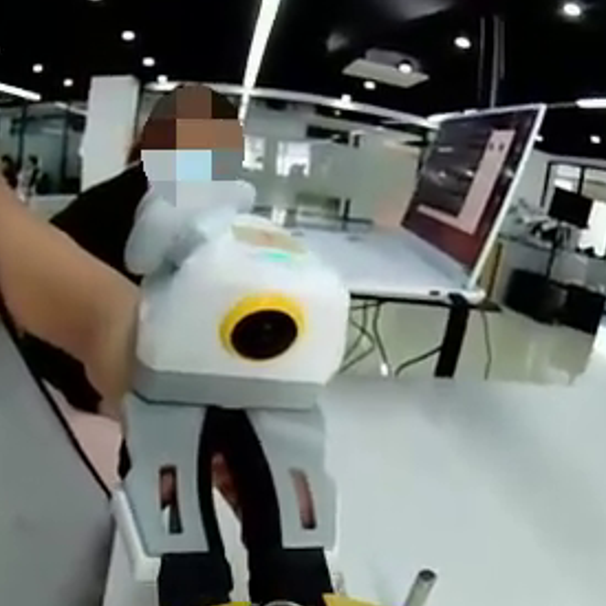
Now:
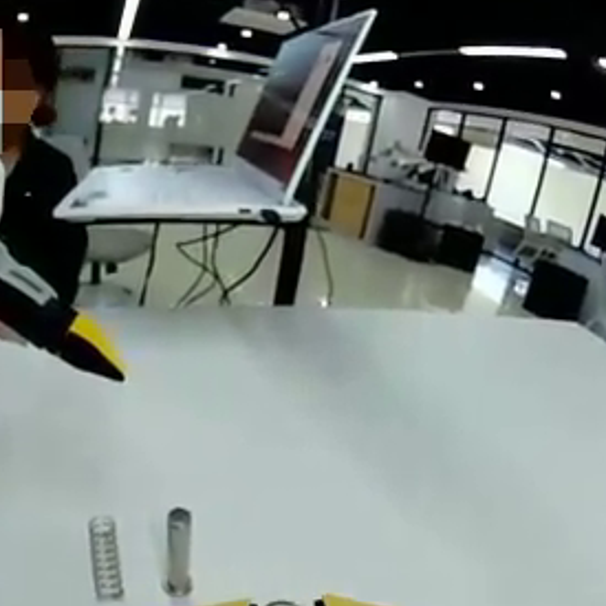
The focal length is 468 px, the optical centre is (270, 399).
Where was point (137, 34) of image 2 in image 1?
[262, 83]
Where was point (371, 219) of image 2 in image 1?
[498, 278]
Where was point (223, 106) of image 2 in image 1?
[348, 157]
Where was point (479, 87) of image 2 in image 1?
[596, 140]
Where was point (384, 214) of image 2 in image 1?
[511, 274]
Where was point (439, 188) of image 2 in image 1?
[562, 246]
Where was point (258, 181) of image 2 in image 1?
[437, 261]
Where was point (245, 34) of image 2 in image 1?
[368, 85]
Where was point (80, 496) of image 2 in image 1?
hidden
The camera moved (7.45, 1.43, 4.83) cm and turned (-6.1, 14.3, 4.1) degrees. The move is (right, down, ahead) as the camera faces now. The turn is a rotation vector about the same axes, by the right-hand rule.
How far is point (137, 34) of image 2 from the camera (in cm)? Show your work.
Same point in image 1: (262, 83)
Lens distortion: too large to triangulate
Depth: about 416.8 cm
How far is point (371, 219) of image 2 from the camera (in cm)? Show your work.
Same point in image 1: (498, 278)
Lens distortion: too large to triangulate
Depth: about 492.7 cm
